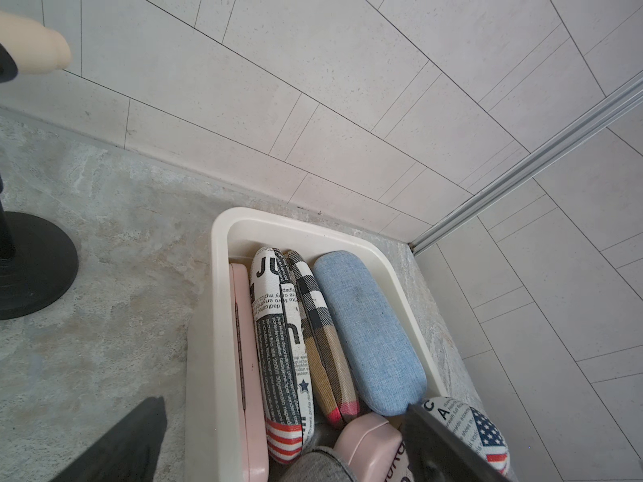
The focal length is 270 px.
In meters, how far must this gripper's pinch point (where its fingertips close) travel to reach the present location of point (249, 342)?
0.141

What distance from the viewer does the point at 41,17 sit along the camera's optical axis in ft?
0.983

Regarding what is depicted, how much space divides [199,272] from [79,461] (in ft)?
1.081

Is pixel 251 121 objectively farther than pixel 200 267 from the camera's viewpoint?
Yes

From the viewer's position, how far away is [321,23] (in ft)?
1.261

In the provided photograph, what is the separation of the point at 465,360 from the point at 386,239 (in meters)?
0.346

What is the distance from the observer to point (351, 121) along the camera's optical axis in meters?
0.504

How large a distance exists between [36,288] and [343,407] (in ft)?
1.034

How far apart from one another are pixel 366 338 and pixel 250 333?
0.118 m

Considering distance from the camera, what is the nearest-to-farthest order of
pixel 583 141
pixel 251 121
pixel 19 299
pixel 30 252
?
pixel 19 299
pixel 30 252
pixel 251 121
pixel 583 141

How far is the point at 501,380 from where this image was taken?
671 mm

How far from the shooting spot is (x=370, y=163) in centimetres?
58.6

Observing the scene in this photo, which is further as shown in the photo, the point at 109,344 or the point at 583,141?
the point at 583,141

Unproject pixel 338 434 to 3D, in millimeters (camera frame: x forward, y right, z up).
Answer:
(238, 14, -162)

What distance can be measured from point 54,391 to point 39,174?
0.827 feet

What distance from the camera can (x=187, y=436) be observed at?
0.246 meters

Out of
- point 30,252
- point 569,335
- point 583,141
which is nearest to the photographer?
point 30,252

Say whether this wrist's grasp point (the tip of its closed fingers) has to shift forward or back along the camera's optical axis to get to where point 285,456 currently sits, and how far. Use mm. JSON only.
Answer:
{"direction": "forward", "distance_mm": 103}

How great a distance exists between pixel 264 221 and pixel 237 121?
26.8 centimetres

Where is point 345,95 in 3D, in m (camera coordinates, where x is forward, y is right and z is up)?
(0.467, 0.036, 0.226)

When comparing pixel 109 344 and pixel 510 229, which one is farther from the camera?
pixel 510 229

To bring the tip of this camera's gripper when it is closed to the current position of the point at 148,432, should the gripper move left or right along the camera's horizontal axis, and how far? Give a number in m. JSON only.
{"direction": "left", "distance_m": 0.039}

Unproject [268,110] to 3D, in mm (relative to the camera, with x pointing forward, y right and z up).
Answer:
(450, -92, 203)

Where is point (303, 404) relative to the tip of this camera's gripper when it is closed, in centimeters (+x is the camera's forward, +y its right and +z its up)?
(11.4, -0.3, -6.6)

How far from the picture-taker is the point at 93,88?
14.26 inches

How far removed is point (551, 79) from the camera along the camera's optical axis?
54.2cm

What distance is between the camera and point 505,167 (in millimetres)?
689
